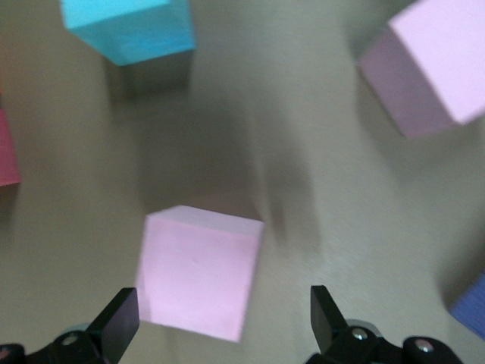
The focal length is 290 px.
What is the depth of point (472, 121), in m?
0.20
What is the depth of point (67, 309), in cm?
23.2
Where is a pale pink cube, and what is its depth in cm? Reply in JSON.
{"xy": [423, 66], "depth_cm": 14.7}
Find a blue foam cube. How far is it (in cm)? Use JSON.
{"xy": [468, 309], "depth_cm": 18.8}
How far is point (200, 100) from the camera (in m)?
0.22
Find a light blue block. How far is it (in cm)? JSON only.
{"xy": [130, 32], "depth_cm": 18.1}
